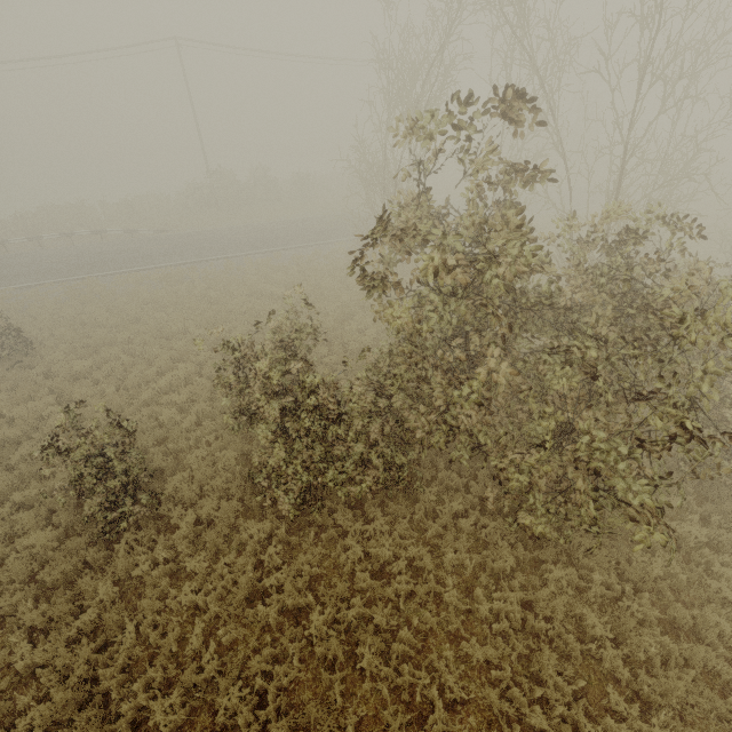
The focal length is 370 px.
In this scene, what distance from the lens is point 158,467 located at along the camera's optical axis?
33.1 feet

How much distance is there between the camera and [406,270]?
20453 mm

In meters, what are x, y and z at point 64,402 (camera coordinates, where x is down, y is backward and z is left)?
(1.21, -12.27, 10.11)

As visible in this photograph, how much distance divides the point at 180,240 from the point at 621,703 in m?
30.4

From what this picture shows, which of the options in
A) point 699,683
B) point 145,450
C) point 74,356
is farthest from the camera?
point 74,356

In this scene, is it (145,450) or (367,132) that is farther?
(367,132)

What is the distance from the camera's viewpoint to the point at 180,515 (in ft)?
28.6

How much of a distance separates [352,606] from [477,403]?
16.6 feet

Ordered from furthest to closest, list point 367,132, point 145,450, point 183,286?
point 367,132
point 183,286
point 145,450

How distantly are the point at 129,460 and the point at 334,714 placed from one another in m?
6.39

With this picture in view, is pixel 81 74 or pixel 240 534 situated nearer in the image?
pixel 240 534

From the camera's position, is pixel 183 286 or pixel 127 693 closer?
pixel 127 693

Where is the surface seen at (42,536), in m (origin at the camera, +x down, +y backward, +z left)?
(3.86, -8.27, 7.30)

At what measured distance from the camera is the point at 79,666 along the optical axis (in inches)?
243

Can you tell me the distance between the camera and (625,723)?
551 centimetres

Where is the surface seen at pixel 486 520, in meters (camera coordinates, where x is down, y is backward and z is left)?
(3.41, -8.06, -2.66)

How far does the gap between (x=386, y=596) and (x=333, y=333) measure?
10.1m

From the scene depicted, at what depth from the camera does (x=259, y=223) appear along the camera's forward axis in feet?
97.5

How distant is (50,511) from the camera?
9.27 m

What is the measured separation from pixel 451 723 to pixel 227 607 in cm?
451

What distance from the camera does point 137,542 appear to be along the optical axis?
8.55 meters
